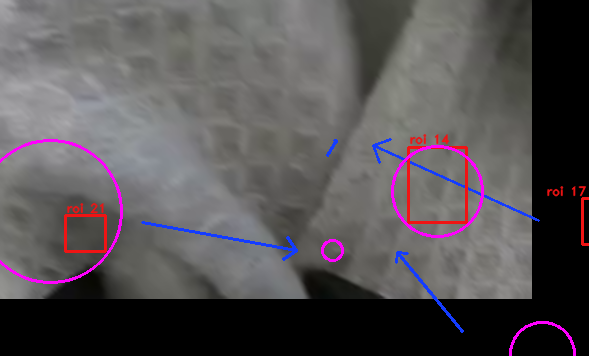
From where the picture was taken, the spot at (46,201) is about 3.6in away.
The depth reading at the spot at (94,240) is 3.7in.
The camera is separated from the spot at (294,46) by 4.0in.
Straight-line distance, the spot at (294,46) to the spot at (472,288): 1.9in.
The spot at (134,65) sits 3.8in from the camera.
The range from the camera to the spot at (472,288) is 4.2in.
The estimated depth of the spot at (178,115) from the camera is 3.9in.
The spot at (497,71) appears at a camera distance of 4.2in.
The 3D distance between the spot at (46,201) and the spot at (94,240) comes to 0.4in.
